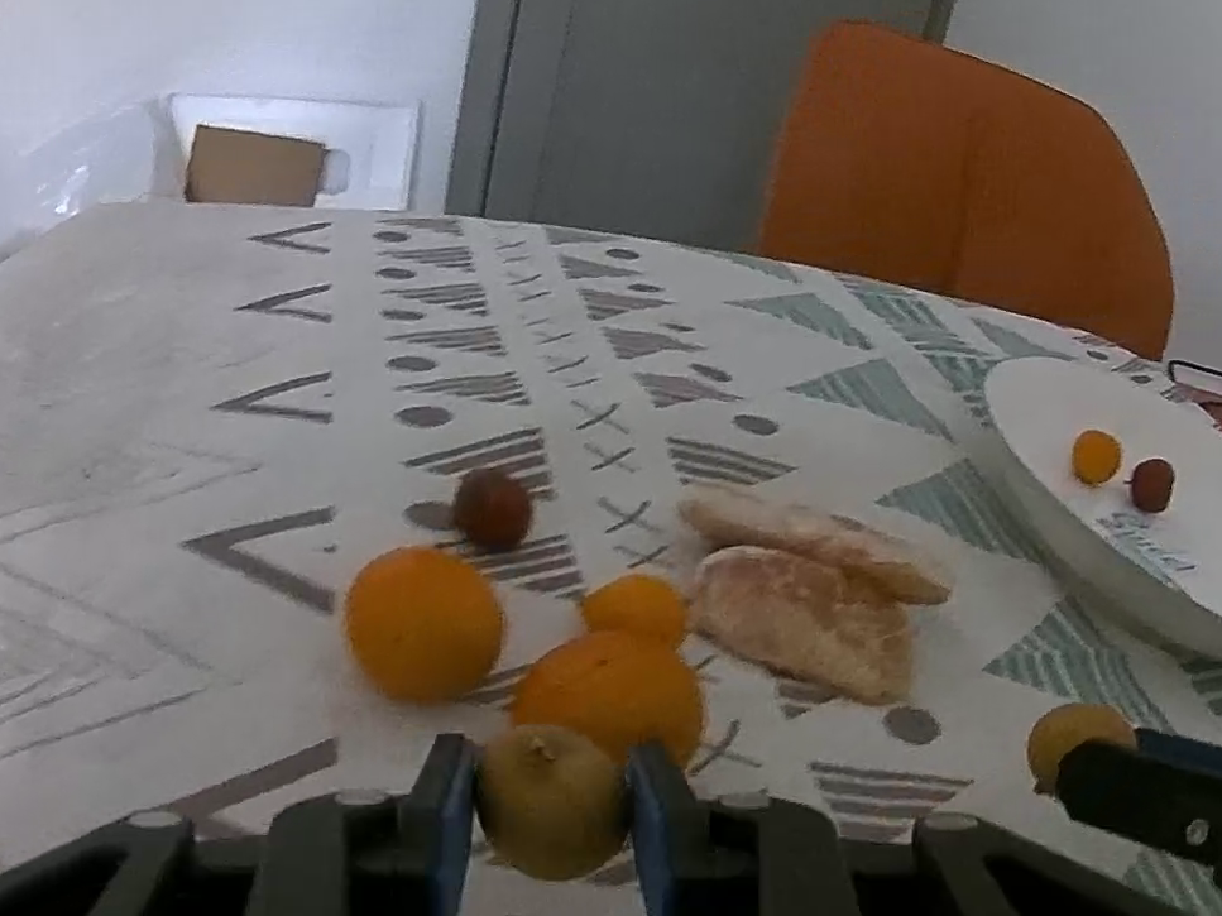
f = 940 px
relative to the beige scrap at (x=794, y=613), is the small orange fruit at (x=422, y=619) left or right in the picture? Left.
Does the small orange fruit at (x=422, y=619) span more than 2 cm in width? Yes.
